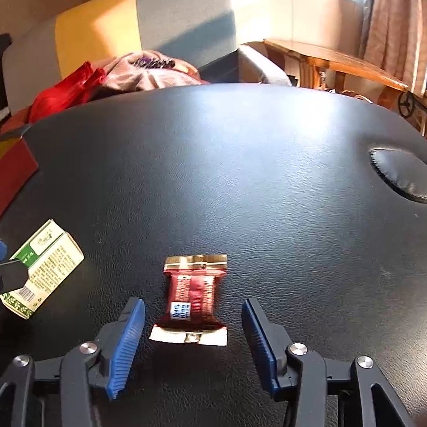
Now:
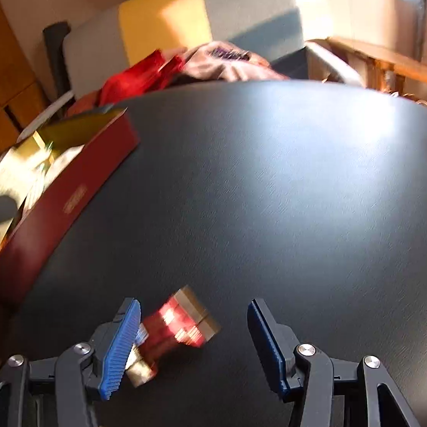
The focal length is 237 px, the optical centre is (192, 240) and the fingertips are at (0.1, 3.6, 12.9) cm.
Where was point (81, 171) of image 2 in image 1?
out of view
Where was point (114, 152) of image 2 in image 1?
[10, 181]
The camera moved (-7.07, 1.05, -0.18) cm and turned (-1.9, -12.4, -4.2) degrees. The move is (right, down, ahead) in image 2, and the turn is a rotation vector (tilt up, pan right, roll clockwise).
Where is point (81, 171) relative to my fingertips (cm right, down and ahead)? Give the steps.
Match in image 1: out of view, so can't triangulate
Depth ≈ 23.1 cm
Right of the camera ≈ -12.0 cm
Down from the camera ≈ -7.5 cm
Offset = (right, down, depth) - fingertips = (-12.0, -7.5, 23.1) - (0.1, 3.6, 12.9) = (-12.1, -11.1, 10.2) cm
Would the fingertips close on that exact spot? no
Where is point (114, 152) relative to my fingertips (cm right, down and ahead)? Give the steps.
Match in image 1: (10, 181)
Lens distortion: too large to triangulate
Depth ≈ 26.9 cm
Right of the camera ≈ -9.6 cm
Down from the camera ≈ -10.9 cm
Offset = (right, down, depth) - fingertips = (-9.6, -10.9, 26.9) - (0.1, 3.6, 12.9) = (-9.7, -14.5, 14.0) cm
Would the fingertips close on that exact spot? no
